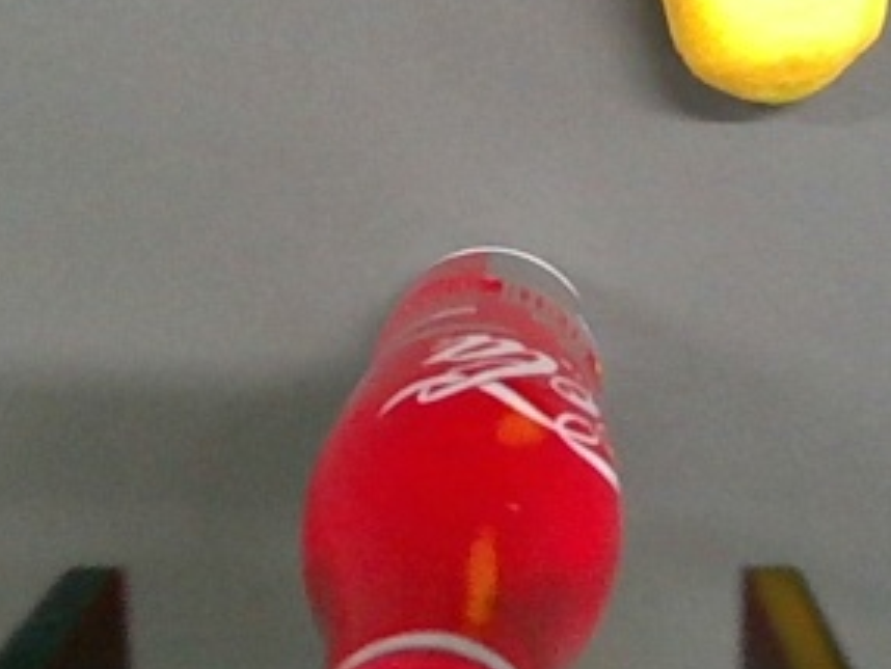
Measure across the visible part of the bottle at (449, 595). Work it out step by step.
Actual size ≈ 4.3 cm
Edge pixels: (305, 583), (603, 608)
Size in pixels = √((603 - 305)² + (608 - 583)²) = 299 px
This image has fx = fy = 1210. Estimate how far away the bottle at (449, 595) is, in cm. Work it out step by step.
Distance = focal length · actual size / size in pixels = 1210 · 4.3 / 299 = 17.4 cm
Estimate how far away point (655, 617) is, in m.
0.310
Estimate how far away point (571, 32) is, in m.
0.289
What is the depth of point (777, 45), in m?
0.252
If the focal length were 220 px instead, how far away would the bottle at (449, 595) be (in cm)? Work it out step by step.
Distance = focal length · actual size / size in pixels = 220 · 4.3 / 299 = 3.2 cm
